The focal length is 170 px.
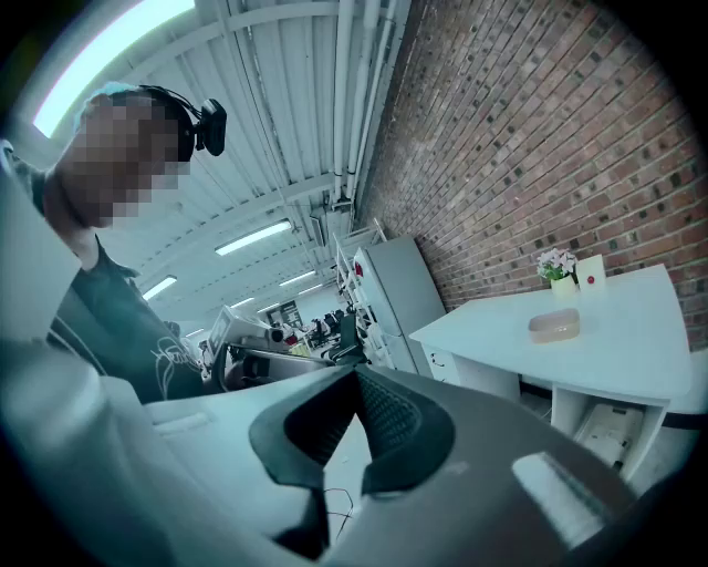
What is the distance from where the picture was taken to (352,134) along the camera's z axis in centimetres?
127.9

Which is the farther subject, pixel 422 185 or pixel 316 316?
pixel 316 316

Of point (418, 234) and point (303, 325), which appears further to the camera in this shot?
point (303, 325)

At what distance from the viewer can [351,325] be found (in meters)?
2.127

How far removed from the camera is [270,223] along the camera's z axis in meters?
2.721

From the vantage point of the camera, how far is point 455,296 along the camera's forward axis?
134.7 cm

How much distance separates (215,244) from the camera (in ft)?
8.091

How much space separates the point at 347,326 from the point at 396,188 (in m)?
1.733

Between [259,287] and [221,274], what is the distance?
1.014 m

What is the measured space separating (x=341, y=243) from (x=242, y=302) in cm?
326.9

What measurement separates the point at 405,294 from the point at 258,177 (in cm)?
223.9

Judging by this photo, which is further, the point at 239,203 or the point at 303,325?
the point at 303,325

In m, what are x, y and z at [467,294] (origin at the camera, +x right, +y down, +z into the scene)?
(0.922, 0.079, 1.195)

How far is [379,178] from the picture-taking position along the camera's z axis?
1757 mm

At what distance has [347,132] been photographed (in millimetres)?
1342

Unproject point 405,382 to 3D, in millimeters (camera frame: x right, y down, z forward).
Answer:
(28, 53, 80)

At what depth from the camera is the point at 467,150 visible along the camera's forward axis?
2.295 ft
